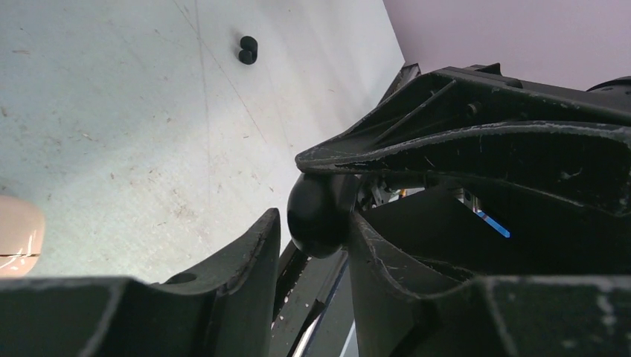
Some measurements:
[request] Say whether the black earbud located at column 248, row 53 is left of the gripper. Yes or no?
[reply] Yes
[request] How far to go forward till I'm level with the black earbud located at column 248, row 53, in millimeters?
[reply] Approx. 209 millimeters
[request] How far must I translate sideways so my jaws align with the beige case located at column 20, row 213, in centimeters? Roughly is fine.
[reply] 15 centimeters to the left
